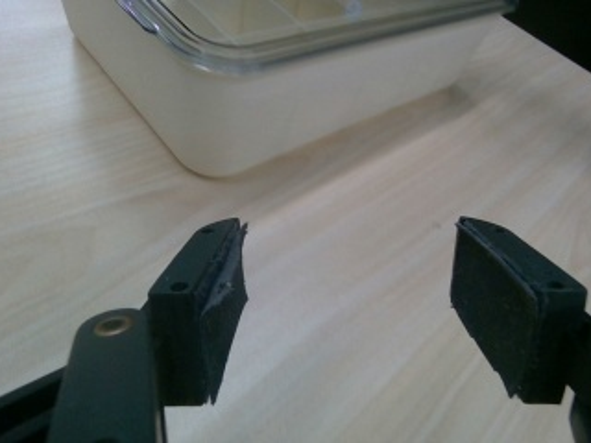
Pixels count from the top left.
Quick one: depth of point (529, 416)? 19.3 cm
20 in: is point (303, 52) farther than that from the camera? No
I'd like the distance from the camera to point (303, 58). 18.8 cm
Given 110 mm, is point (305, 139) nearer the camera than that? No
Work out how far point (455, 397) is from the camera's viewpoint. 19.1 cm
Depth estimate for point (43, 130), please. 23.2 cm
